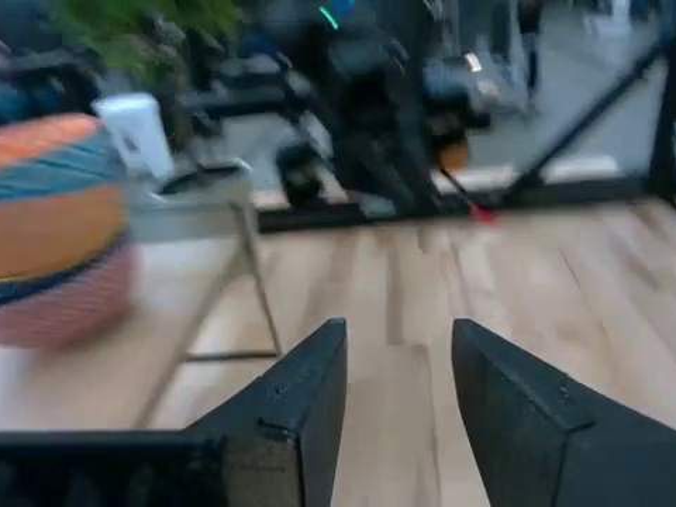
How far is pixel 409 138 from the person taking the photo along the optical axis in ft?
1.28

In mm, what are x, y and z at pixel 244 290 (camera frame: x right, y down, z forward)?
(-125, 50, 618)

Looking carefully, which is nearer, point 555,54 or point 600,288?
point 600,288

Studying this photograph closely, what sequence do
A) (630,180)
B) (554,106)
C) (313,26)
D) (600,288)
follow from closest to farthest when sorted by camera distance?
(313,26)
(600,288)
(630,180)
(554,106)

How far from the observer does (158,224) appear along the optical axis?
52.9cm

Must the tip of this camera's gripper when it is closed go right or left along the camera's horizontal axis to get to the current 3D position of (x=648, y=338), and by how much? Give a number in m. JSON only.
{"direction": "right", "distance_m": 0.286}

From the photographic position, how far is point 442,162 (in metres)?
0.45

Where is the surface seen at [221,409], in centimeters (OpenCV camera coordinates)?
(-1.6, 2.2, 6.5)

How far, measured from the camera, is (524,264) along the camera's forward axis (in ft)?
1.86

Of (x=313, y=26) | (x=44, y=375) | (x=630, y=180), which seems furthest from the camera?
(x=630, y=180)

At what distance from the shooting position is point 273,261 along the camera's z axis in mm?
674

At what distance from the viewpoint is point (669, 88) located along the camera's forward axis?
579 millimetres

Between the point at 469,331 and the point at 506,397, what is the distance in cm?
2.4

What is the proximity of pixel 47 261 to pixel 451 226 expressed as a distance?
0.53m

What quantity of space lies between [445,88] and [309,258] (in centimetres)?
32.3

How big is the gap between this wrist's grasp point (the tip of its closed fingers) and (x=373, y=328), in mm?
402

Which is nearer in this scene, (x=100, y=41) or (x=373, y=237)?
(x=100, y=41)

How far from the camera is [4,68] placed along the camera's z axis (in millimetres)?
3921

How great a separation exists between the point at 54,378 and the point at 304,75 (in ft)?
1.03

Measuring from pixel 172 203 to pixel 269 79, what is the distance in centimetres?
67.7

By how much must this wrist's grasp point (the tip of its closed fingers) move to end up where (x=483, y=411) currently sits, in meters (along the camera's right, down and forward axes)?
(0.012, 0.009, -0.025)

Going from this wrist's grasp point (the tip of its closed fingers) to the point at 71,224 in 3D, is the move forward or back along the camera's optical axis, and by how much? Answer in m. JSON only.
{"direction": "forward", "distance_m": 0.166}

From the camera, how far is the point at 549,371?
7.5 centimetres

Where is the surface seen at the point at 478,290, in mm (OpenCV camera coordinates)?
(167, 44, 536)

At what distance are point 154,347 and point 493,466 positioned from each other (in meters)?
0.27

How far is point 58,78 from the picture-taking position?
13.380 feet

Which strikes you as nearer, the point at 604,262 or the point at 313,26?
the point at 313,26
